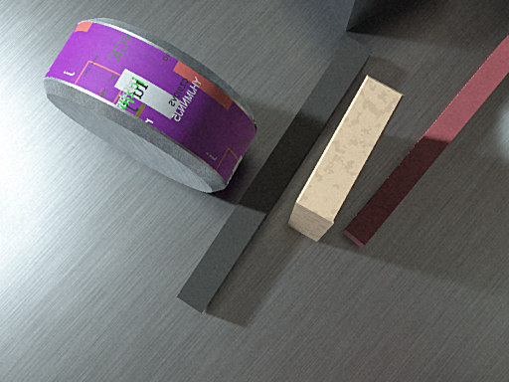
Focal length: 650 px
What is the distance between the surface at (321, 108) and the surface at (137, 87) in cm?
9.8 cm
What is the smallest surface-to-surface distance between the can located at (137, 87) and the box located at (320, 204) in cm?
2.9 cm
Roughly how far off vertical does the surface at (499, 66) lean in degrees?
90°
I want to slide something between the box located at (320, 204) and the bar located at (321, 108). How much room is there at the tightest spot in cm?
0.7 cm
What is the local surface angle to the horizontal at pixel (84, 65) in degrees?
27°
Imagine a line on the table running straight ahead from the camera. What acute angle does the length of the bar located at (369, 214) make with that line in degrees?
42°
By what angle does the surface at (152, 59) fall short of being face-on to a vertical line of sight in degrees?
3°
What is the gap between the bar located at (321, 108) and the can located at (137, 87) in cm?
1.1 cm
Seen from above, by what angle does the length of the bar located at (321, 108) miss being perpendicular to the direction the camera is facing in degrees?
57°
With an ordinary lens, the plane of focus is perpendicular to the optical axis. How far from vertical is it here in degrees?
80°
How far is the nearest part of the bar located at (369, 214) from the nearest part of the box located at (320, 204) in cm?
0.8 cm
